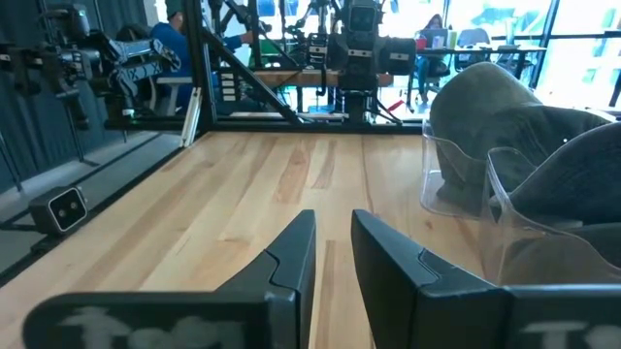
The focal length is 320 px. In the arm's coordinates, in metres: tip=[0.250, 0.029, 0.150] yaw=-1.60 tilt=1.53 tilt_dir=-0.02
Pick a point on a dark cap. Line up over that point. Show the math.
Dark cap: at (572, 184)
Where the gripper would land: below the image
Offset right in the image ≈ 0.169 m
Offset up in the image ≈ 0.105 m
Image right, in the arm's axes = (cos(yaw), sin(yaw)) = (cos(-1.60), sin(-1.60)) = (-0.029, -1.000)
Image up, in the arm's axes = (-sin(yaw), cos(yaw)) = (1.000, -0.029)
Move = offset right × image right + offset up × image up = 0.169 × (-0.029, -1.000) + 0.105 × (1.000, -0.029) = (0.100, -0.172) m
Target = tip + move = (0.250, 0.029) + (0.100, -0.172) = (0.350, -0.143) m
Length of the move = √(0.100² + (-0.172)²) = 0.199 m
Lined up before moving (within 0.02 m)? 0.199 ≥ 0.02, so no
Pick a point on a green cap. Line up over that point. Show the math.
Green cap: at (486, 107)
Where the gripper would land: below the image
Offset right in the image ≈ 0.223 m
Offset up in the image ≈ 0.333 m
Image right, in the arm's axes = (cos(yaw), sin(yaw)) = (cos(-1.60), sin(-1.60)) = (-0.029, -1.000)
Image up, in the arm's axes = (-sin(yaw), cos(yaw)) = (1.000, -0.029)
Move = offset right × image right + offset up × image up = 0.223 × (-0.029, -1.000) + 0.333 × (1.000, -0.029) = (0.327, -0.233) m
Target = tip + move = (0.250, 0.029) + (0.327, -0.233) = (0.577, -0.204) m
Length of the move = √(0.327² + (-0.233)²) = 0.402 m
Lined up before moving (within 0.02 m)? 0.402 ≥ 0.02, so no
